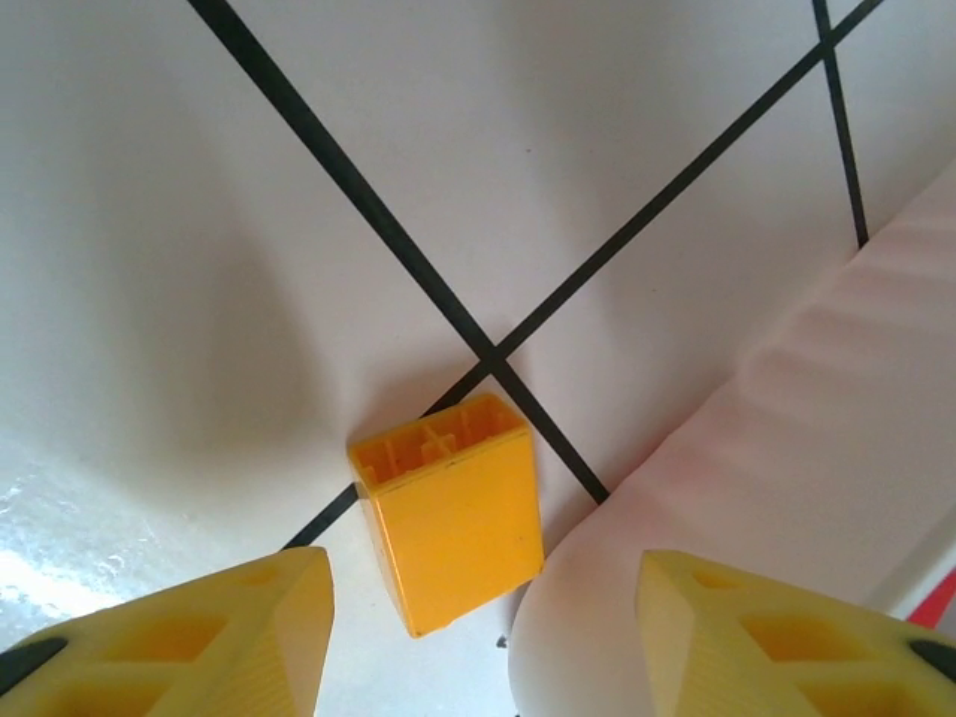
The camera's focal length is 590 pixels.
### I'm about to grab the yellow-orange lego at [445, 481]. How wide is it, in cm?
Roughly 3.2 centimeters

### How far does the yellow-orange lego at [445, 481] lie from the point of view of this shot, in cm?
Roughly 10.2 centimeters

